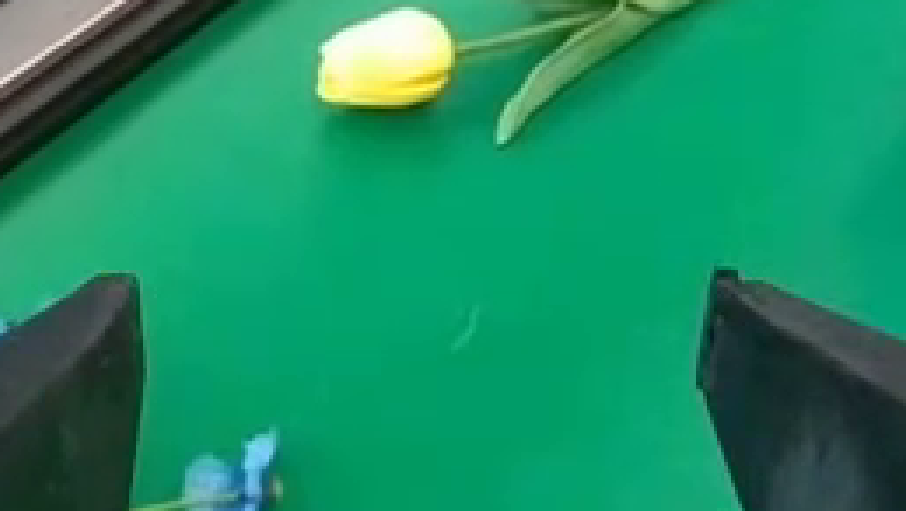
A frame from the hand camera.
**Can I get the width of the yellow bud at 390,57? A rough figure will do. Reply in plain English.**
Best guess: 0.03 m.

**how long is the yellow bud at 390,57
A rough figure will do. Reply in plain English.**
Somewhere around 0.05 m.

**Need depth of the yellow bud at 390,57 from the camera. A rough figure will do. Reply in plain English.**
Depth: 0.39 m.

